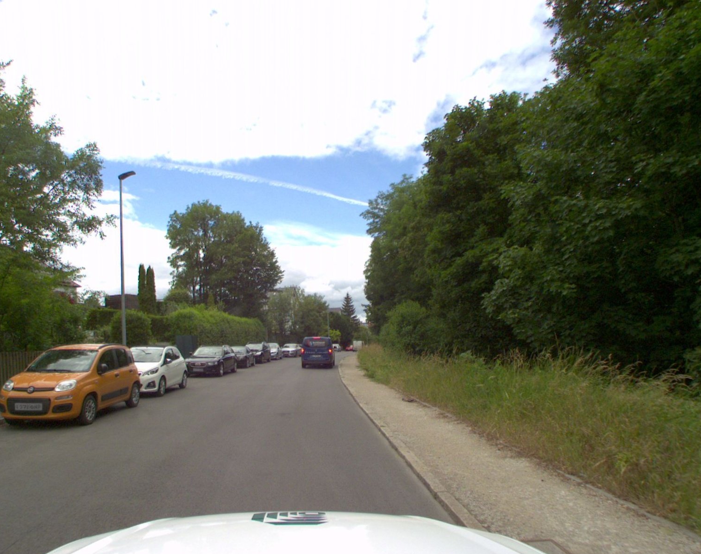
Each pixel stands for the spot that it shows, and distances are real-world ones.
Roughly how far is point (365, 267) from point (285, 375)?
2711cm

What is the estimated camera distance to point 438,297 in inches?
747

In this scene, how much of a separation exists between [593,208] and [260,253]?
40.4 meters

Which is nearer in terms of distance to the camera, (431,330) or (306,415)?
(306,415)

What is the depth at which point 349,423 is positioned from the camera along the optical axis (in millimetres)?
8242

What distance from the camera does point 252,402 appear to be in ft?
36.0

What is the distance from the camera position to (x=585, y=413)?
554 cm

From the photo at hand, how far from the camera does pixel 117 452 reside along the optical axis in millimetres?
5695

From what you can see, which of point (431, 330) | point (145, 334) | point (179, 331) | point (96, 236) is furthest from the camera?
point (179, 331)

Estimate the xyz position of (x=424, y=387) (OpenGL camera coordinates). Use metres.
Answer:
(1.66, -2.52, -10.52)

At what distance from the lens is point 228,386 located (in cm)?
1508

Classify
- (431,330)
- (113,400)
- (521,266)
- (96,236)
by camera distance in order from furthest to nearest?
(431,330), (96,236), (521,266), (113,400)

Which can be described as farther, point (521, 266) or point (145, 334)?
point (145, 334)

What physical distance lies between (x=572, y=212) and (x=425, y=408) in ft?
16.2

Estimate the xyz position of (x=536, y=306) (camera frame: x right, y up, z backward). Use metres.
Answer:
(5.05, -0.90, -13.53)

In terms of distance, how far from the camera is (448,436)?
667 centimetres

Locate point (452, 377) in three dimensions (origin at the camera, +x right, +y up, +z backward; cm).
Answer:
(201, -204, -936)

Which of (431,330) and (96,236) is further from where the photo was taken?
(431,330)

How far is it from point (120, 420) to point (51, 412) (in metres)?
1.35

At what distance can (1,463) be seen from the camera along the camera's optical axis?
4.96 meters

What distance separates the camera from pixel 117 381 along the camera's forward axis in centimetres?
900

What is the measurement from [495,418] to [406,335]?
16.1 m

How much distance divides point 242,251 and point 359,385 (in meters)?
34.8
